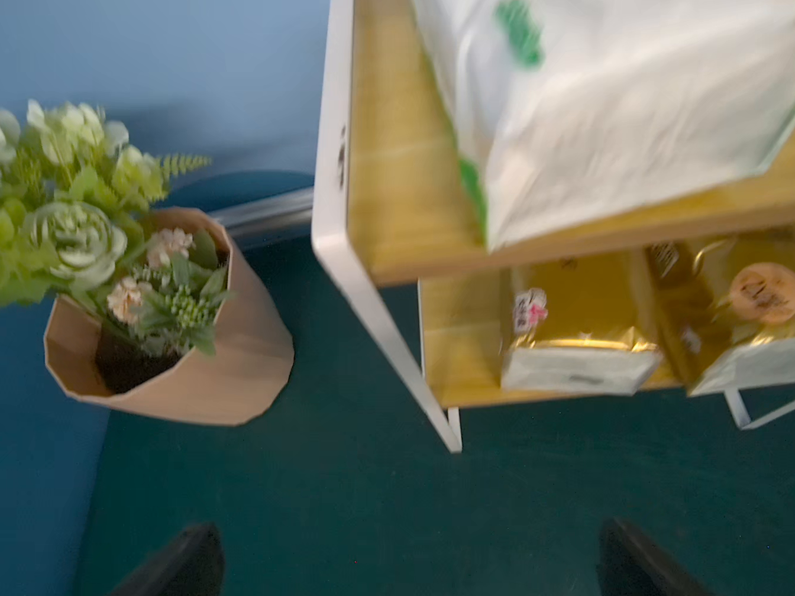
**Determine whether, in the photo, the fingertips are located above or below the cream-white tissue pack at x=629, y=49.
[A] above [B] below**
[B]

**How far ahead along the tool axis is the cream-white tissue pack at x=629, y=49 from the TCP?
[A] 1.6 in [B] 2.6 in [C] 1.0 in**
[A]

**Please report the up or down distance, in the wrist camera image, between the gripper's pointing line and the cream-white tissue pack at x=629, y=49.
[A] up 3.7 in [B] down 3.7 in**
[A]

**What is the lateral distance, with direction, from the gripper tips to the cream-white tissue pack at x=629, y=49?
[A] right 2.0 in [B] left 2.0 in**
[A]

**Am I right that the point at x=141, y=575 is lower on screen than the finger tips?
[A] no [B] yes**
[B]

